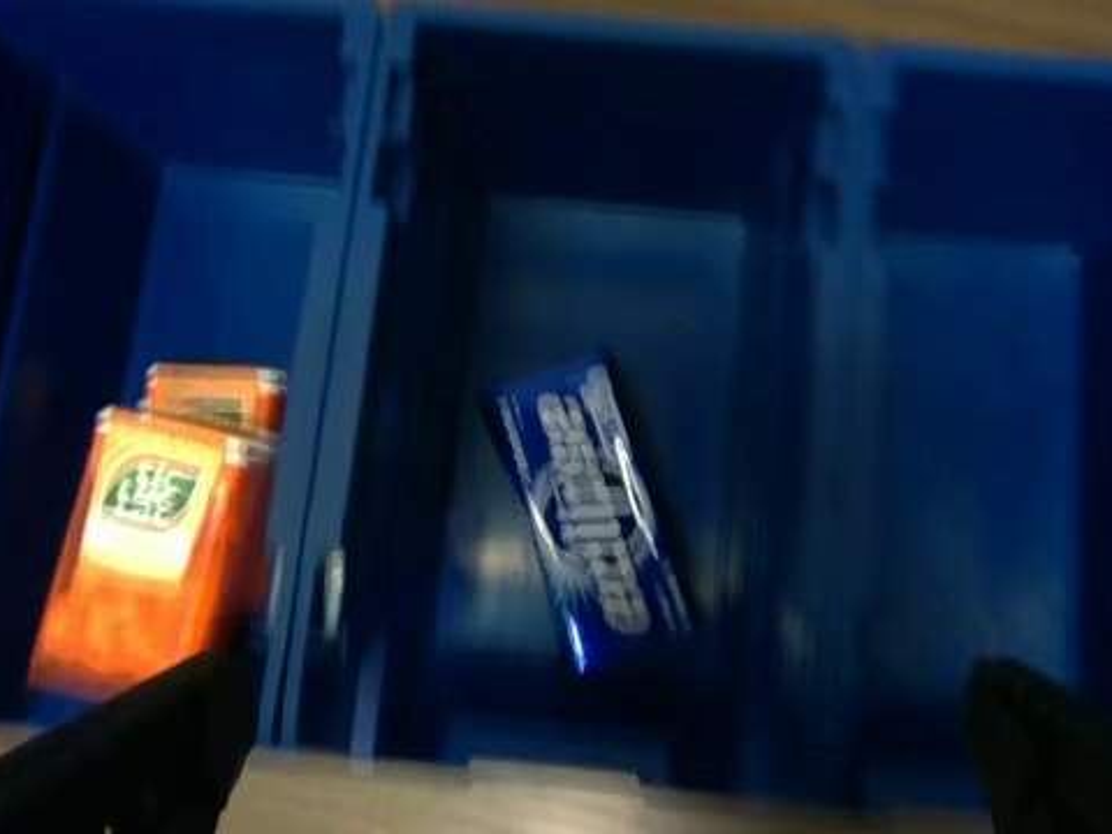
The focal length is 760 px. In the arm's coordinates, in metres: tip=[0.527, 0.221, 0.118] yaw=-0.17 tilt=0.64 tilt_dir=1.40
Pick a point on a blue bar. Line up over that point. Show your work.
Blue bar: pixel (591, 510)
Going straight down, the gripper lands at: (619, 598)
Gap right in the image ≈ -0.008 m
Gap up in the image ≈ 0.022 m
Image right, in the arm's axes = (cos(yaw), sin(yaw)) = (cos(-0.17), sin(-0.17)) = (0.986, -0.169)
Image up, in the arm's axes = (-sin(yaw), cos(yaw)) = (0.169, 0.986)
Move = gap right × image right + gap up × image up = -0.008 × (0.986, -0.169) + 0.022 × (0.169, 0.986) = (-0.004, 0.023) m
New position = tip + move = (0.527, 0.221) + (-0.004, 0.023) = (0.523, 0.244) m
Length of the move = √((-0.004)² + 0.023²) = 0.023 m
Already lined up (within 0.02 m)? 0.023 ≥ 0.02, so no
